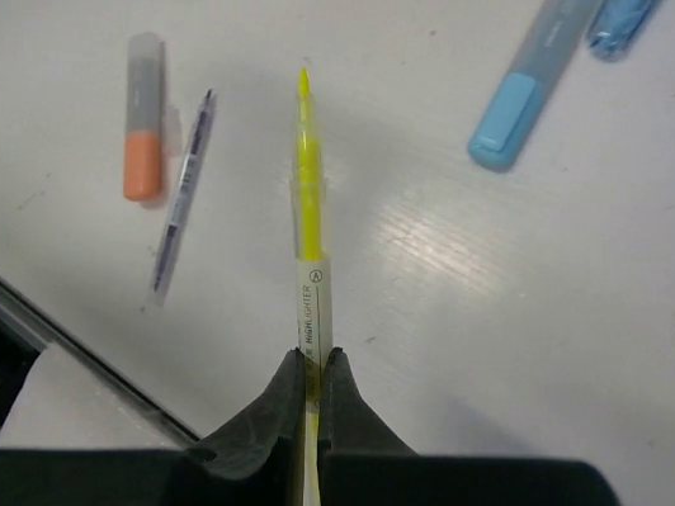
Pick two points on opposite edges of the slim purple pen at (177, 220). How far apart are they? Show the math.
Actual span: about 14.6 cm
Opposite edges: (155, 302), (212, 92)
Span in the image = sqrt((212 - 155)^2 + (302 - 92)^2) = 218 px
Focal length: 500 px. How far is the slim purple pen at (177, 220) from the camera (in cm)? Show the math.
Distance from the camera = focal length * actual span / span in the image = 500 * 14.6 / 218 = 33.5 cm
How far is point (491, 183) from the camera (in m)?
0.266
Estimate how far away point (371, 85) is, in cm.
29.3
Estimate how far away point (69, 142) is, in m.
0.369
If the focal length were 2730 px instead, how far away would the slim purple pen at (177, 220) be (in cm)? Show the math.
Distance from the camera = focal length * actual span / span in the image = 2730 * 14.6 / 218 = 182.8 cm
